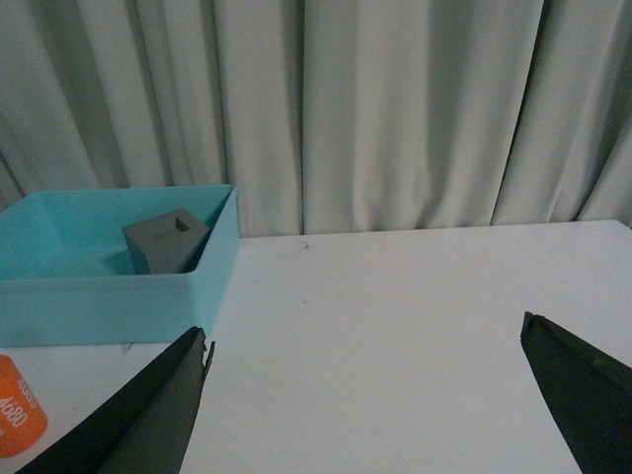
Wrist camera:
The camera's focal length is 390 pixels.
Q1. Which side edge, right or left, could the recessed cube at x=165, y=244 reach with the shorter sideways trip?
A1. Left

Q2. Should a gripper that must stay clear of the orange cylinder at x=23, y=417 avoid moving right from the recessed cube at x=165, y=244, as seen by the camera?
A2. No

Q3. To move the orange cylinder at x=23, y=417 off the picture by the shortest route, should it be slid right or left?
A3. Left

